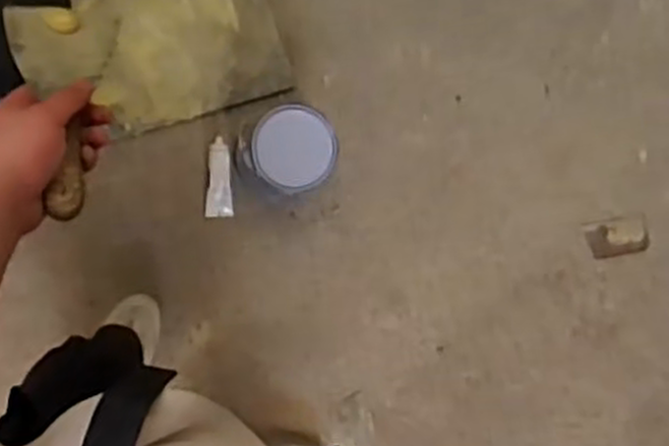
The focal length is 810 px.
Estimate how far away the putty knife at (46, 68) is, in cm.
64.5
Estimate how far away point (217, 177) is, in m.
1.53
